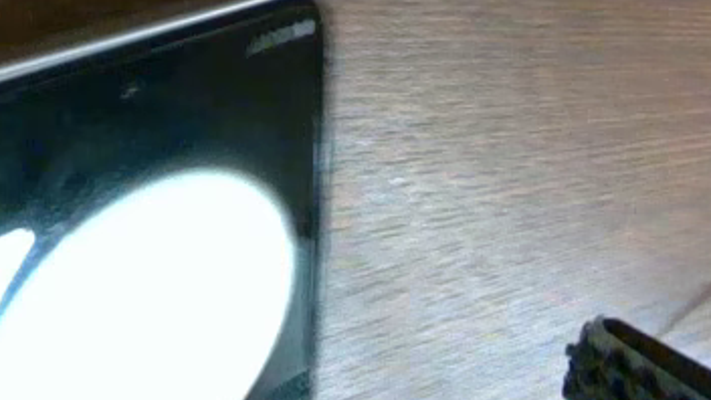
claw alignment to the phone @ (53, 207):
left: 3 cm, up: 3 cm
